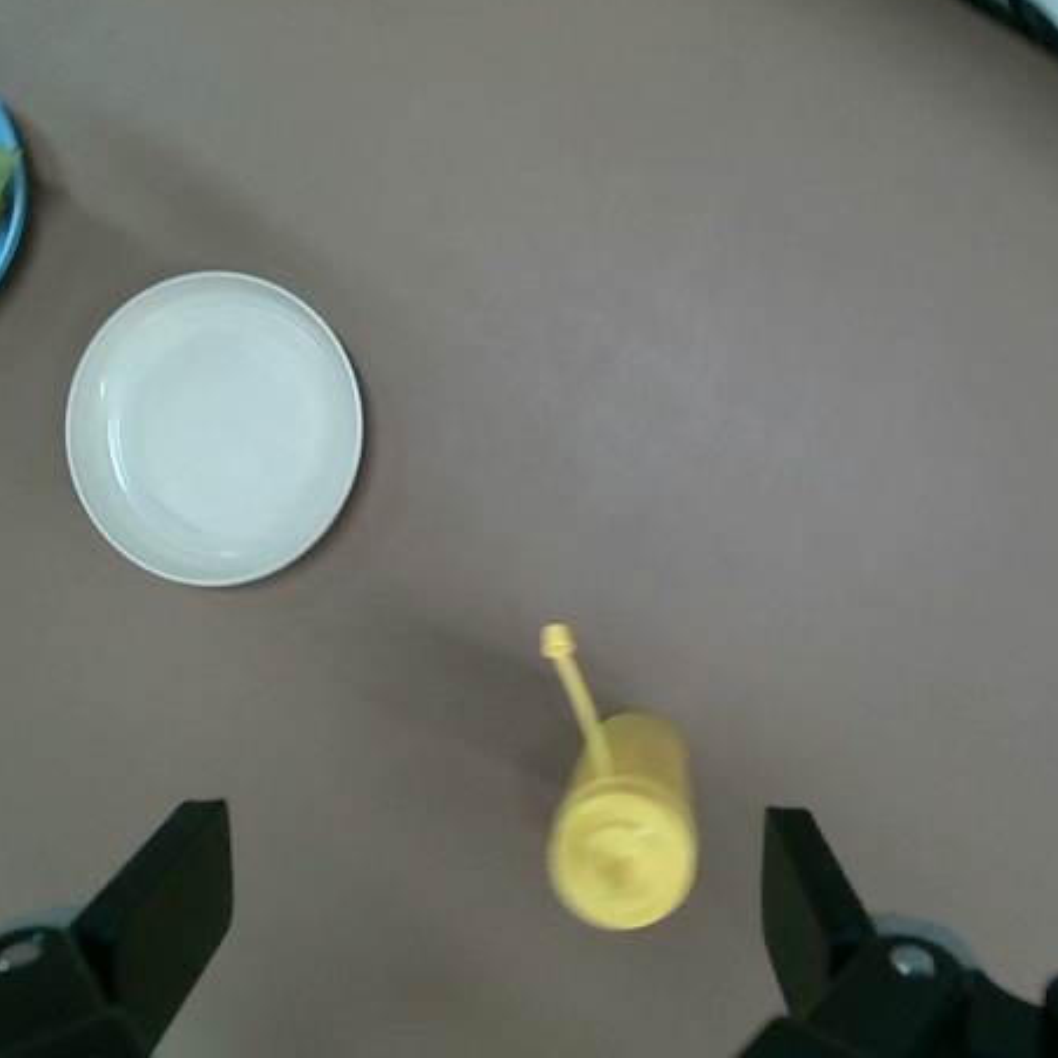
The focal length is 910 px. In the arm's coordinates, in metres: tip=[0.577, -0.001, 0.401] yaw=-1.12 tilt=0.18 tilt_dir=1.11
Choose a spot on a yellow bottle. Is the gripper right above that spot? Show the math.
Yellow bottle: at (618, 826)
Where the gripper would land: (614, 611)
Error right in the picture ≈ 0.009 m
Error up in the picture ≈ -0.079 m
Picture right, in the arm's axes = (cos(yaw), sin(yaw)) = (cos(-1.12), sin(-1.12)) = (0.436, -0.900)
Picture up, in the arm's axes = (-sin(yaw), cos(yaw)) = (0.900, 0.436)
Move = error right * picture right + error up * picture up = 0.009 * (0.436, -0.900) + (-0.079) * (0.900, 0.436) = (-0.067, -0.043) m
New position = tip + move = (0.577, -0.001) + (-0.067, -0.043) = (0.510, -0.044) m
Length of the move = sqrt((-0.067)^2 + (-0.043)^2) = 0.080 m
Lined up (within 0.02 m)? 0.080 >= 0.02, so no
